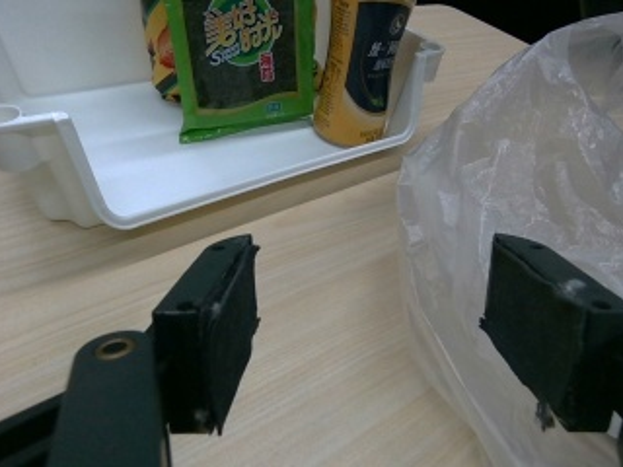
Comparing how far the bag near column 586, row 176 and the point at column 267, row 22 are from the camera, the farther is the point at column 267, row 22.
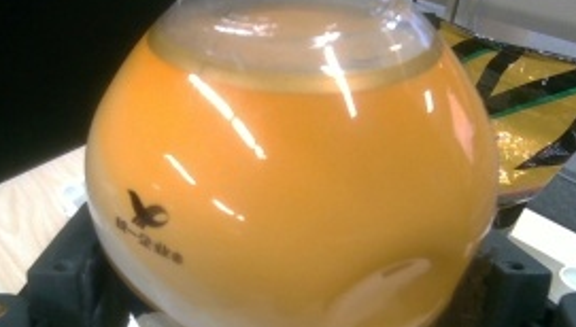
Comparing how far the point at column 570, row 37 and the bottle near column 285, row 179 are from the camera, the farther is the point at column 570, row 37.
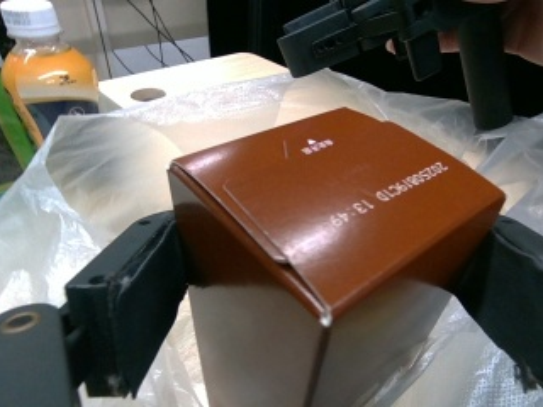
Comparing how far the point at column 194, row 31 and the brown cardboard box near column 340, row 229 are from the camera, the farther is the point at column 194, row 31.
